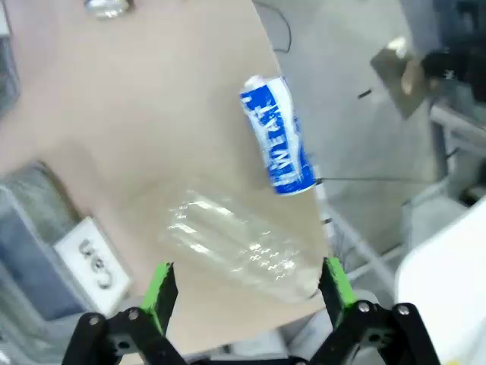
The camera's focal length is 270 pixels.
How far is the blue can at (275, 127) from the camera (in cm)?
28.8
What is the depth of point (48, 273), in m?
0.327
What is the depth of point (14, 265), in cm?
31.3
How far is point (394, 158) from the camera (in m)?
1.339
